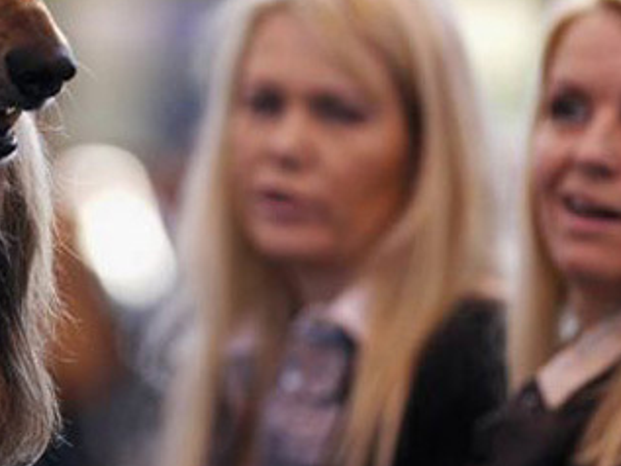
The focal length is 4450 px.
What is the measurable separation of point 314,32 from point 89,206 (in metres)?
11.0

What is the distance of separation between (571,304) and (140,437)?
6.43m

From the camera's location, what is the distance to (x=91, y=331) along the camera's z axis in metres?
10.8

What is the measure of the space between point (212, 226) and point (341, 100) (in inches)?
20.2

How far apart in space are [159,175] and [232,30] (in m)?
10.9

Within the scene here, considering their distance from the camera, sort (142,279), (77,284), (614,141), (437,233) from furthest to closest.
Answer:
1. (142,279)
2. (77,284)
3. (437,233)
4. (614,141)

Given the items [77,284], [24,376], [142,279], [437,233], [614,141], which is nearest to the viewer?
[24,376]

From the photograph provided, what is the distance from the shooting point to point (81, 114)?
93.5 ft

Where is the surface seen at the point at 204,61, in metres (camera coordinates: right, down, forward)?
(-0.20, -0.33, 8.50)

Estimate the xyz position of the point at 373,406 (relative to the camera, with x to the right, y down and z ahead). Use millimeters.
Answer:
(93, 258, 6643)

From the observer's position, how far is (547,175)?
6078 millimetres

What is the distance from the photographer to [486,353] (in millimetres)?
6755

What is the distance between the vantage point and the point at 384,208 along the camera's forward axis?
282 inches

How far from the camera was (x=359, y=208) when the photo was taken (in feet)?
23.3

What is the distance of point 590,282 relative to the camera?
596cm

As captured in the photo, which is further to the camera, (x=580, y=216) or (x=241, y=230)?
(x=241, y=230)

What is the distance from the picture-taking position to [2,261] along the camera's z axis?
13.8ft

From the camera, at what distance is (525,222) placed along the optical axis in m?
6.29

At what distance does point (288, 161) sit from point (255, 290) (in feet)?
1.44

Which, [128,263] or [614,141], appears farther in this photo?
[128,263]

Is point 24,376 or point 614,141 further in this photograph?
point 614,141

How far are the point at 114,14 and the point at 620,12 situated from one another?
21577mm

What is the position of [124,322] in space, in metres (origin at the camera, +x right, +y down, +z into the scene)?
(-0.63, 0.30, 15.04)
